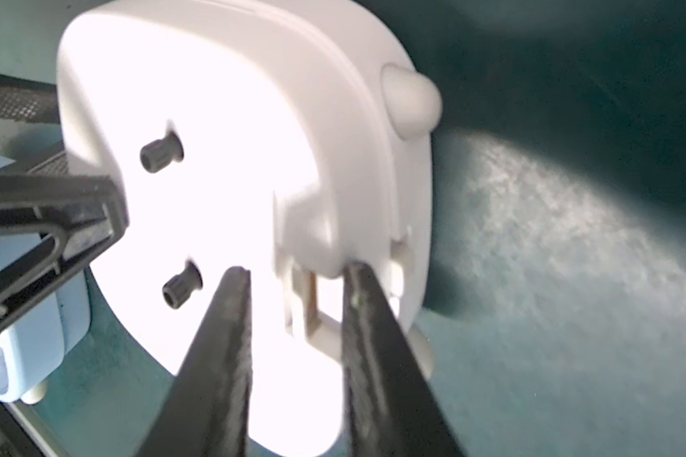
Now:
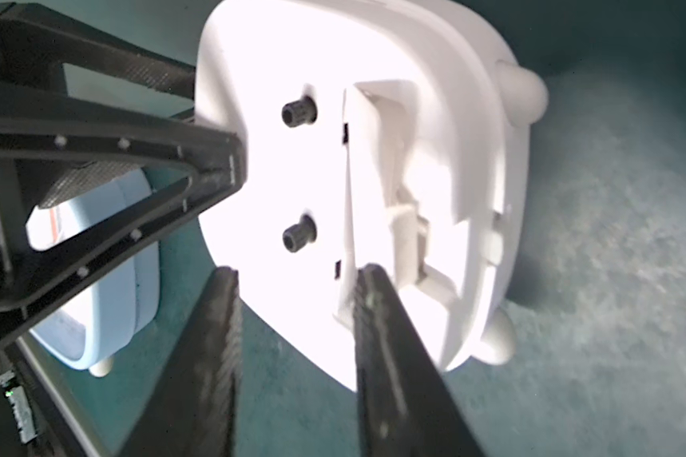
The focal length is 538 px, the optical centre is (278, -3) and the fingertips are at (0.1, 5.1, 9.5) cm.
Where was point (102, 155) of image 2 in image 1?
out of view
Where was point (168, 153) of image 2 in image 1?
[23, 217]
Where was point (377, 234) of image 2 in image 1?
[262, 280]
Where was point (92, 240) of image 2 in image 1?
out of view
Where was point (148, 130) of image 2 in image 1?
out of view
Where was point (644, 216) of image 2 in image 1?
[557, 214]
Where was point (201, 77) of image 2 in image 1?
[65, 110]
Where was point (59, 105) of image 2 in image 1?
out of view
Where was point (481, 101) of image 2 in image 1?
[363, 120]
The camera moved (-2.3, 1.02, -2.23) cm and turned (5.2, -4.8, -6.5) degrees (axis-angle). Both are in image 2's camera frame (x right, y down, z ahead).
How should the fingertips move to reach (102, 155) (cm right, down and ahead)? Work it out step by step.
In image 1: out of view, so can't triangulate
Depth by eye: about 13.4 cm
Right of the camera: about -4.4 cm
Down from the camera: about 3.7 cm
From the fingertips = (right, down, depth) - fingertips = (-4.4, 3.7, 13.4) - (0.1, 5.1, 9.5) = (-4.5, -1.4, 3.9) cm
Would the fingertips close on that exact spot? no
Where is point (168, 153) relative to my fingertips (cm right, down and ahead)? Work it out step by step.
In image 1: (23, 217)
Lens distortion: small
Without the rotation = (23, 217) rotated by (-5.2, 4.8, 6.5) degrees = (42, 238)
Parallax in x = 42 - 168 = -126 px
Pixels from centre = 42 - 278 = -236 px
Depth = (focal length * move right - pixels from centre * move ahead) / parallax = (538 * (-2.3) - (-236) * (-2.23)) / (-126) = (-1237.4 - 526.28) / (-126) = -1763.68 / (-126) = 14.0 cm
Right of the camera: about -2.9 cm
Down from the camera: about 3.8 cm
From the fingertips = (right, down, depth) - fingertips = (-2.9, 3.8, 14.0) - (0.1, 5.1, 9.5) = (-3.0, -1.3, 4.5) cm
Would the fingertips close on that exact spot? no
